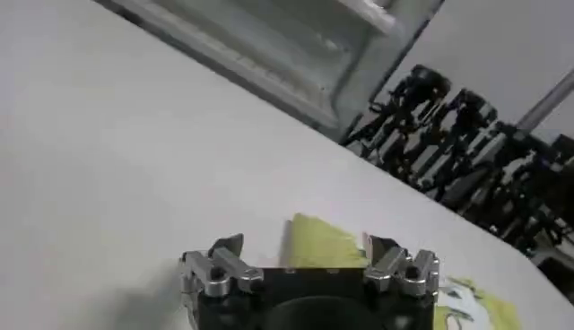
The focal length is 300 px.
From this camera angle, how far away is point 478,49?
4.967 feet

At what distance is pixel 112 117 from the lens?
0.954 feet

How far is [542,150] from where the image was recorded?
1.177m

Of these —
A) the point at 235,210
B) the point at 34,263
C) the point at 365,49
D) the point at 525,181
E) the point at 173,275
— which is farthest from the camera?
the point at 525,181

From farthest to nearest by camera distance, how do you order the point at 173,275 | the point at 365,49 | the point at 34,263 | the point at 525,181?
the point at 525,181 → the point at 365,49 → the point at 173,275 → the point at 34,263

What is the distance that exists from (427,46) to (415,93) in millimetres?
529

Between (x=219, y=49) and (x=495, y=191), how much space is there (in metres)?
1.348

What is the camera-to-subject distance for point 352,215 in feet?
1.320

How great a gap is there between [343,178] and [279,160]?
5.32 inches

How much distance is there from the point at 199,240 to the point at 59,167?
0.372 feet

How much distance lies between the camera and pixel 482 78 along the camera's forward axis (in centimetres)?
158.0

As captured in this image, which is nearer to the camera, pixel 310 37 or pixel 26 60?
pixel 26 60

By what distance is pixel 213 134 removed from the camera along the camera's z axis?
0.376 m

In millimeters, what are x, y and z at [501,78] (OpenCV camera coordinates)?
(1151, -487, 1579)

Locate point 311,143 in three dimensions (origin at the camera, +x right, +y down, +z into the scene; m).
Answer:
(0.044, -0.046, 0.548)

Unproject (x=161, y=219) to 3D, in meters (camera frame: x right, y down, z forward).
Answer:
(-0.096, 0.039, 0.226)

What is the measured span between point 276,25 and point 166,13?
464mm

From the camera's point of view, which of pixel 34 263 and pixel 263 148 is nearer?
pixel 34 263

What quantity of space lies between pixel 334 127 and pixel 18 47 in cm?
87.5

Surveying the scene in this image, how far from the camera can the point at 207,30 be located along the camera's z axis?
3.811 feet

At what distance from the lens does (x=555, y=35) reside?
1.478m

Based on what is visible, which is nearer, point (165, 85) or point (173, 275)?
point (173, 275)

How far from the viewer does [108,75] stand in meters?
0.353
